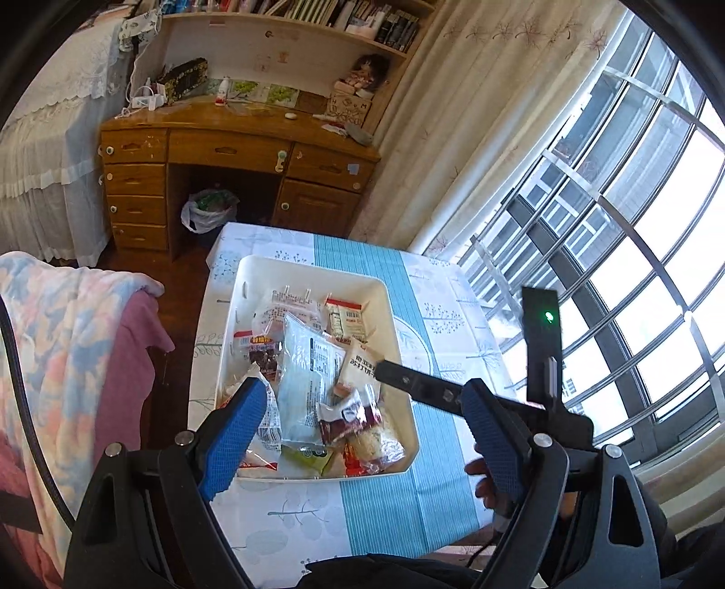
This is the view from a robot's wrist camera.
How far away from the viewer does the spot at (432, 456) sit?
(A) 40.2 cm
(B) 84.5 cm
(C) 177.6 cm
A
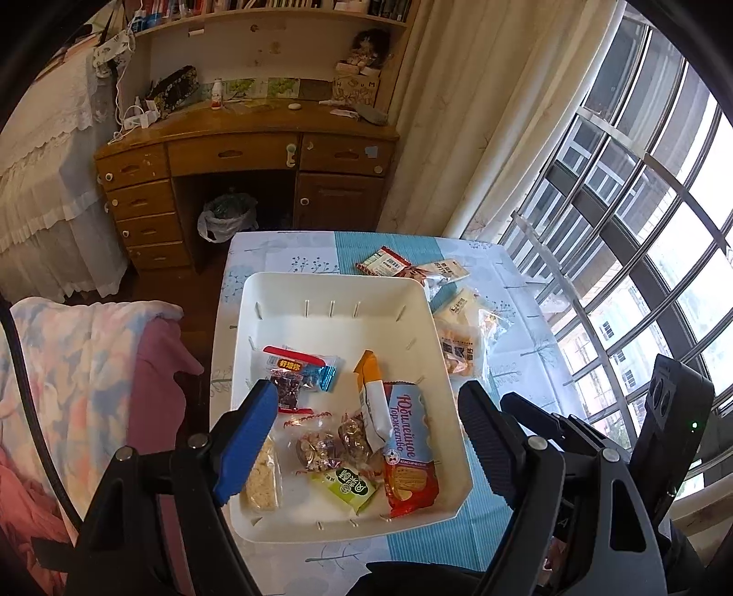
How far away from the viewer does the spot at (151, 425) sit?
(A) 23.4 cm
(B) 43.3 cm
B
